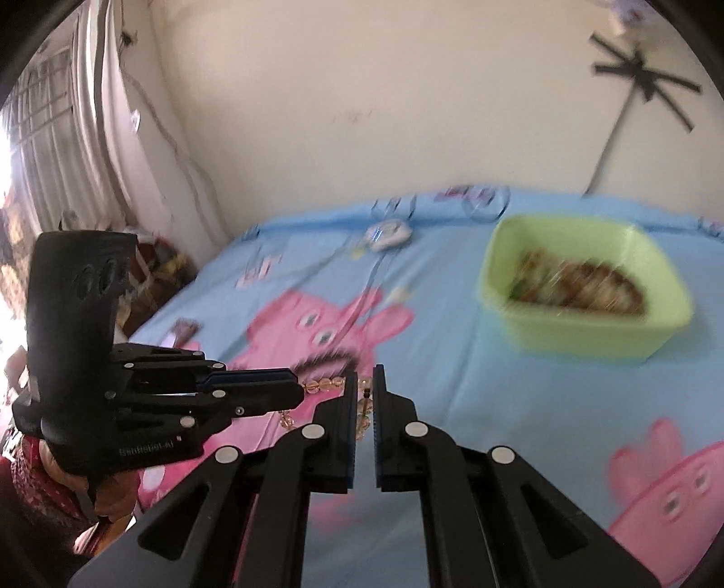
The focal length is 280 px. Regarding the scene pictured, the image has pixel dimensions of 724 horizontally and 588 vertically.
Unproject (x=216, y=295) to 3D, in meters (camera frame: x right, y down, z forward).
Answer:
(-0.283, -0.028, 0.482)

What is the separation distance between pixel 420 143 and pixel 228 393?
1.447 ft

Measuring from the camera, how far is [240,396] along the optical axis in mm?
128

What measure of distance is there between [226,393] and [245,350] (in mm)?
195

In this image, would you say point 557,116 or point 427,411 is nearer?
point 427,411

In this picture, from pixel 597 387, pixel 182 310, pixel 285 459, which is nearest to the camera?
pixel 285 459

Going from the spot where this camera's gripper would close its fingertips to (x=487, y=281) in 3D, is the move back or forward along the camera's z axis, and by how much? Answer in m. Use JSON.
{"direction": "forward", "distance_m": 0.053}

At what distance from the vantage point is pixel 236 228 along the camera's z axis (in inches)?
30.37

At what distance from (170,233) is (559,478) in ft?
3.24

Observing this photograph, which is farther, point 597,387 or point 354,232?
point 354,232

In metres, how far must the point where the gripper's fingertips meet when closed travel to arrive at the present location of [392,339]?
0.12

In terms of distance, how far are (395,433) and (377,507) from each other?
93 millimetres

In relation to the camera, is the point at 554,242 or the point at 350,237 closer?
the point at 554,242

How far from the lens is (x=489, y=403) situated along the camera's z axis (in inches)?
6.49

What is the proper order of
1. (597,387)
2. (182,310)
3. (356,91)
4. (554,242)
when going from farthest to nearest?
1. (182,310)
2. (356,91)
3. (554,242)
4. (597,387)

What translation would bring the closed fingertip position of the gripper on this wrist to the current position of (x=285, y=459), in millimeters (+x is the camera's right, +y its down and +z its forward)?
(-22, 3, -65)

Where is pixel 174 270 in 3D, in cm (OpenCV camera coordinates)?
(-57.7, -12.1, 70.1)

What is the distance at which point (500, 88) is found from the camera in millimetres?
269

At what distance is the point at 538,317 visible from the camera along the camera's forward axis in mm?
143

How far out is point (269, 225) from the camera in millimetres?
670

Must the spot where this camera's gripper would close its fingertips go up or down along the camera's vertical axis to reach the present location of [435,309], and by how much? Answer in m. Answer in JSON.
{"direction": "up", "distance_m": 0.037}

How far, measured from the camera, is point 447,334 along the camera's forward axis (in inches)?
9.03

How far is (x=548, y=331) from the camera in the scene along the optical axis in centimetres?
15.4

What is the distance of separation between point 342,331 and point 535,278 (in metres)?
0.20

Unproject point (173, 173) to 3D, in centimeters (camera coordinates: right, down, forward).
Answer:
(-56.8, -40.9, 61.4)

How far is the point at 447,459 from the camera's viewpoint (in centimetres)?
6.7

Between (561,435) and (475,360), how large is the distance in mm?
89
